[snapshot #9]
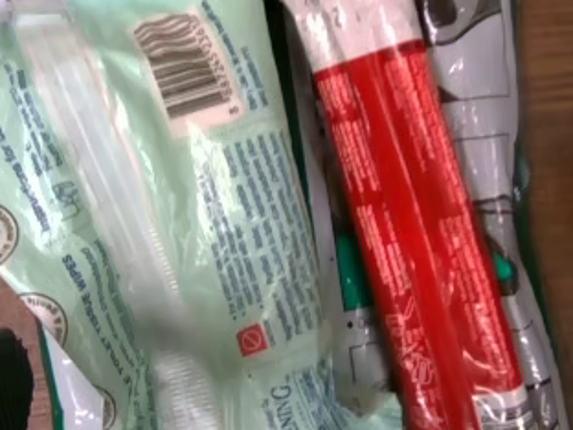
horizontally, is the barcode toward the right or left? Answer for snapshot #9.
left
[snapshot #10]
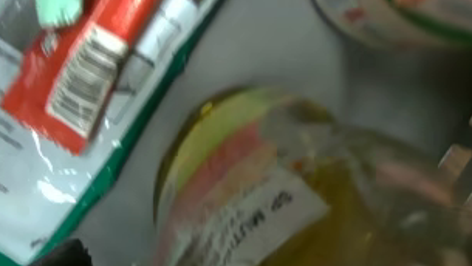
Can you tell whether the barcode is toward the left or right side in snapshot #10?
left
